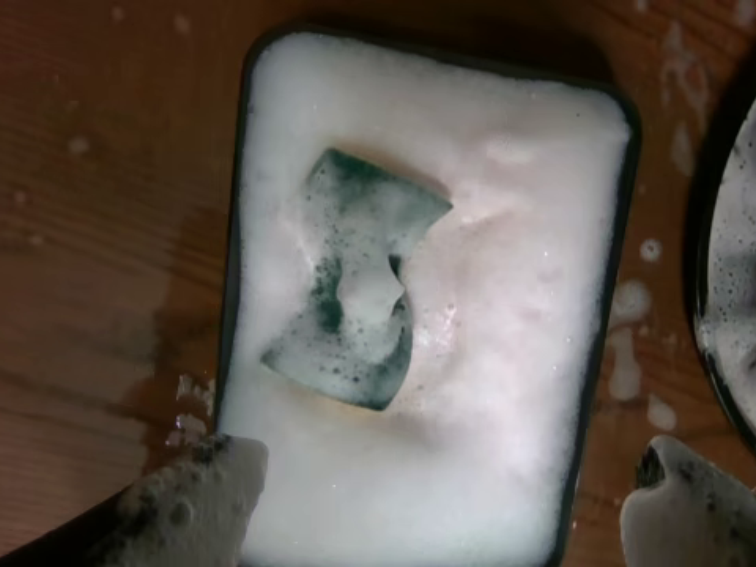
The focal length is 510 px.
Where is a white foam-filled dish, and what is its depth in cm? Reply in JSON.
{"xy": [424, 482], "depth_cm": 26.7}
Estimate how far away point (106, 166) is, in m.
0.254
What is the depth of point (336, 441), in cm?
25.7
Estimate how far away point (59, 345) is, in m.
0.262
